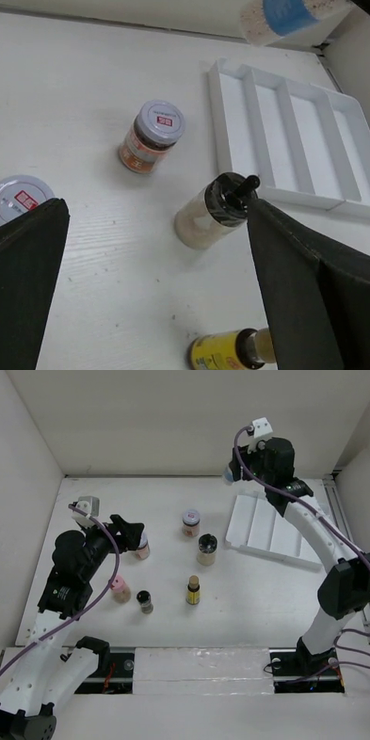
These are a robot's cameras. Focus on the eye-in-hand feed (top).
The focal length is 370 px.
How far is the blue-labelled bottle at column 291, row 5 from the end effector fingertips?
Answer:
34.9 centimetres
